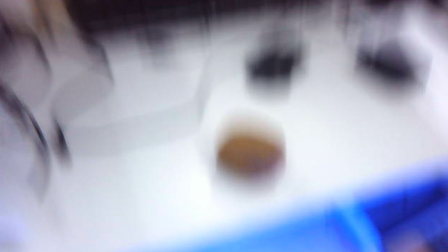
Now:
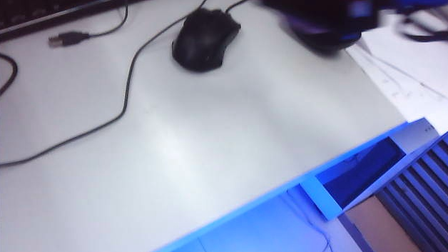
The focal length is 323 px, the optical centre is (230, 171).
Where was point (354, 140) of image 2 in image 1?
[421, 157]
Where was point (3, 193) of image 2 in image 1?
[81, 154]
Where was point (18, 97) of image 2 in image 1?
[104, 74]
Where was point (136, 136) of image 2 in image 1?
[205, 123]
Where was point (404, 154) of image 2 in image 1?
out of view
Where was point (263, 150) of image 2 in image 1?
[326, 153]
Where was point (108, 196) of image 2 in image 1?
[173, 172]
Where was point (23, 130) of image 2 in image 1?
[105, 103]
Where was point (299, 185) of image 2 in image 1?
[340, 212]
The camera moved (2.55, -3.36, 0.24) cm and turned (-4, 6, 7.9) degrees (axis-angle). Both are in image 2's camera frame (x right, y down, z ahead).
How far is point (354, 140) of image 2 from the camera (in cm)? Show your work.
In image 1: (421, 157)
Lens distortion: small
Corrected for the turn = (421, 157) rotated by (4, -6, -7.9) degrees = (374, 113)
Shift in y = 113 − 140 = -27 px
Pixels from centre = 113 − 171 = -58 px
Depth = (focal length × move down − pixels from centre × move ahead) ÷ shift = (323 × (-3.36) − (-58) × 0.24) ÷ (-27) = (-1085.28 − (-13.92)) ÷ (-27) = -1071.36 ÷ (-27) = 39.7 cm
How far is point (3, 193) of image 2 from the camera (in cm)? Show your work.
In image 1: (81, 154)
Lens distortion: small
Corrected for the turn = (81, 154) rotated by (4, -6, -7.9) degrees = (34, 154)
Shift in y = 154 − 193 = -39 px
Pixels from centre = 154 − 171 = -17 px
Depth = (focal length × move down − pixels from centre × move ahead) ÷ shift = (323 × (-3.36) − (-17) × 0.24) ÷ (-39) = (-1085.28 − (-4.08)) ÷ (-39) = -1081.2 ÷ (-39) = 27.7 cm
